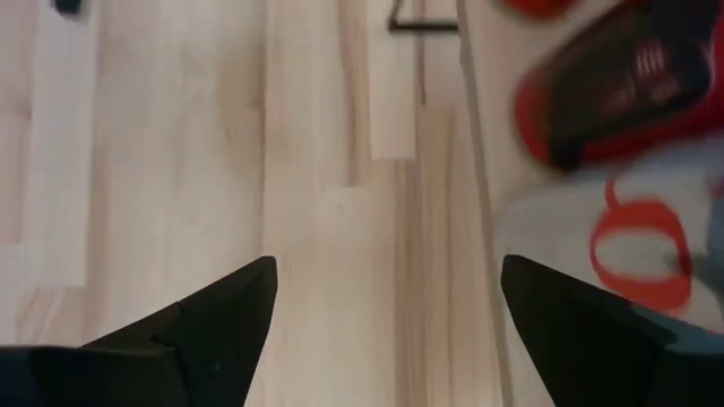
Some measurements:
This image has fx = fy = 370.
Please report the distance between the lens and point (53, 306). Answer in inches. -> About 11.1 in from the camera.
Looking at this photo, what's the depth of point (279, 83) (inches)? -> Around 12.8 in.
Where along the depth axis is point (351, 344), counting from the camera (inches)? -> About 12.3 in from the camera.
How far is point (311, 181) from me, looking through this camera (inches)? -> Point (311, 181) sits about 12.6 in away.
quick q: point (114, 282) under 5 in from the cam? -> no
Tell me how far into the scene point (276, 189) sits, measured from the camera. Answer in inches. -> I'd say 12.4 in.
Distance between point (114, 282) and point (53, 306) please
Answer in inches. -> Best guess: 1.8 in.
